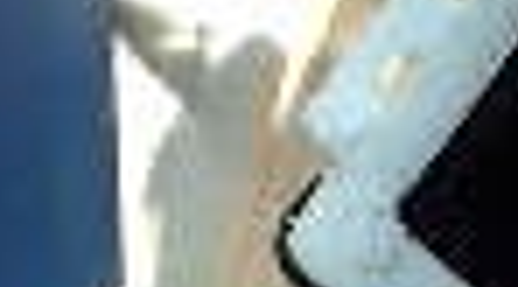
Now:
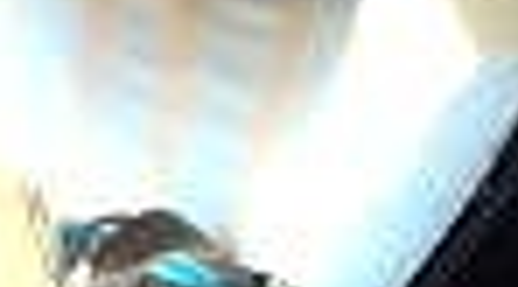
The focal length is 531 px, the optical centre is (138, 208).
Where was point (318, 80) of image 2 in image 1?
out of view
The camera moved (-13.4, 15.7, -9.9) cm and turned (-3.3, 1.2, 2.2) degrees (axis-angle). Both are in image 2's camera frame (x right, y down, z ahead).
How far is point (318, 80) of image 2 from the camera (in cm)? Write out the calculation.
Match in image 1: out of view, so can't triangulate
Estimated depth ≈ 29.9 cm
